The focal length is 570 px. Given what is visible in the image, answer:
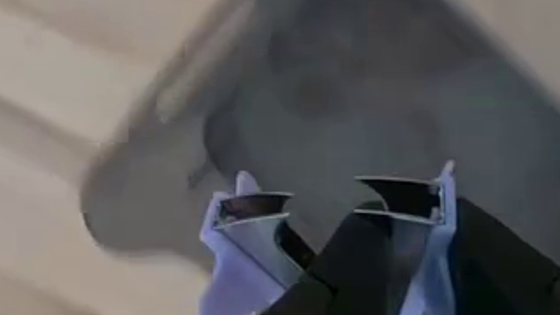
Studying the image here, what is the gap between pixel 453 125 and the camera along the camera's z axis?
244 mm

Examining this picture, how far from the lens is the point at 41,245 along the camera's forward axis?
1.050ft

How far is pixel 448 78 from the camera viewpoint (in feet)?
0.78

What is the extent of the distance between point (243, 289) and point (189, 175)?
163 millimetres

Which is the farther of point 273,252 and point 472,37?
point 472,37

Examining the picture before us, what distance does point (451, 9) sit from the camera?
228 mm

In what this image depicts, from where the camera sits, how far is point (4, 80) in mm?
293

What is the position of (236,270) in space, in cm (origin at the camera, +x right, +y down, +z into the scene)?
(-0.8, 2.3, 12.3)

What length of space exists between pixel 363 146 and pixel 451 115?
0.04 meters

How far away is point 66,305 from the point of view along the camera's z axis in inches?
12.97

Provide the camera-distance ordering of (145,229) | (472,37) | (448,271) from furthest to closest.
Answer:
1. (145,229)
2. (472,37)
3. (448,271)

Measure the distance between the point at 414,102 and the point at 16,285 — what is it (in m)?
0.24

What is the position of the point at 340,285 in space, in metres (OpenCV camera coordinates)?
(0.008, 0.016, 0.071)

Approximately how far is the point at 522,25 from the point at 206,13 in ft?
0.45

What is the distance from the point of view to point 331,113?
0.841 ft

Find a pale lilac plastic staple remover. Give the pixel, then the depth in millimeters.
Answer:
[252, 252], 119 millimeters

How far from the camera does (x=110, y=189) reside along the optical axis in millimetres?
298
